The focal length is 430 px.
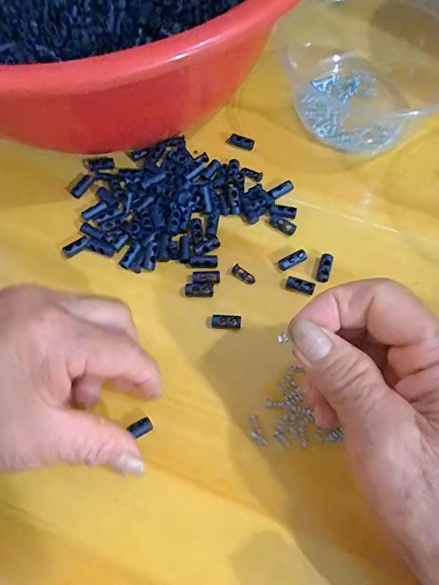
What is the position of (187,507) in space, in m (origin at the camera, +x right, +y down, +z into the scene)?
(-0.017, 0.115, 0.229)

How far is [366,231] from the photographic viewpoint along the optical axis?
0.295 metres

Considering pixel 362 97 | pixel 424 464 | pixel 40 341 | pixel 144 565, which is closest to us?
pixel 424 464

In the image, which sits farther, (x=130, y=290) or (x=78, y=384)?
(x=130, y=290)

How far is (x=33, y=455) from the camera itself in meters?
0.180

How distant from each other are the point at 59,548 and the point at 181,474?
0.070 meters

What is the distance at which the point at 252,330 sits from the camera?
26.7 cm

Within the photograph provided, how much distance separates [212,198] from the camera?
0.973 feet

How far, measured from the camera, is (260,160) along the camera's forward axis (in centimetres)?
31.9

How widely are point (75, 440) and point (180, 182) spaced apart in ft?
0.606

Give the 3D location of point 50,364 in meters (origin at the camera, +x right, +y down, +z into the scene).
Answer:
(-0.069, 0.029, 0.175)

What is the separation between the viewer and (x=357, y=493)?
0.225m

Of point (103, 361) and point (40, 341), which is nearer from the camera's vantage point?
point (40, 341)

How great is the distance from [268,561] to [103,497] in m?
0.092

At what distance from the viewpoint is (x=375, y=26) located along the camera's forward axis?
0.384 metres

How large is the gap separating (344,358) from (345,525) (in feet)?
0.344

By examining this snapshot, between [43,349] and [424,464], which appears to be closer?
[424,464]

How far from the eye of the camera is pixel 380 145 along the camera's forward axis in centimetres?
32.2

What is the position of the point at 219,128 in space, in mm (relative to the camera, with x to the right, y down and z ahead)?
(0, -128, 333)

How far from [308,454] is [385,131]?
24.2cm

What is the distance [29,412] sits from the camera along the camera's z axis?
175mm

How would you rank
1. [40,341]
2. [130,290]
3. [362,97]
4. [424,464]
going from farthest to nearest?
[362,97] > [130,290] > [40,341] > [424,464]

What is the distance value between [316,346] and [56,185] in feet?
0.769
